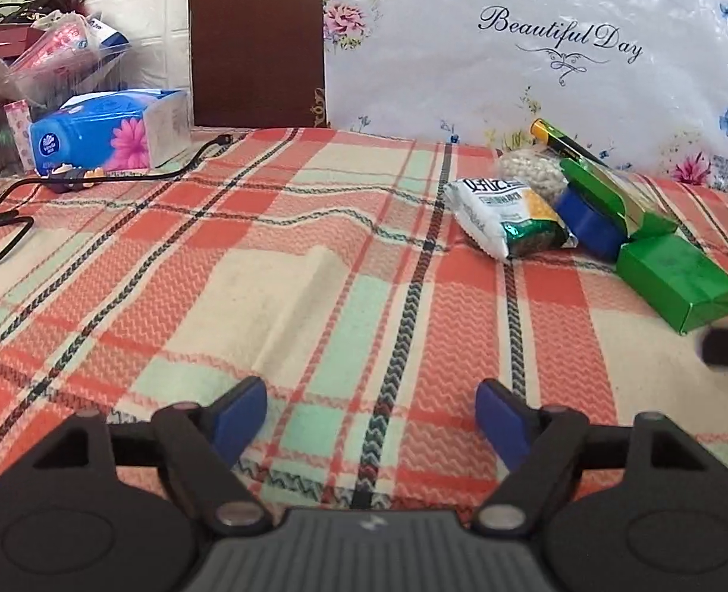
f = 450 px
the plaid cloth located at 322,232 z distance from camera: 241 mm.
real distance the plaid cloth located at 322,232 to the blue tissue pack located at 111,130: 221 mm.
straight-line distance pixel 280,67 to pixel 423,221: 276 mm.
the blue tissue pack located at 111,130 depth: 305 mm.
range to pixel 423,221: 265 mm.
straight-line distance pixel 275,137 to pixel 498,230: 275 mm.
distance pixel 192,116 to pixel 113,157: 186 mm.
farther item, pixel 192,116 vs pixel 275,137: Pixel 192,116.
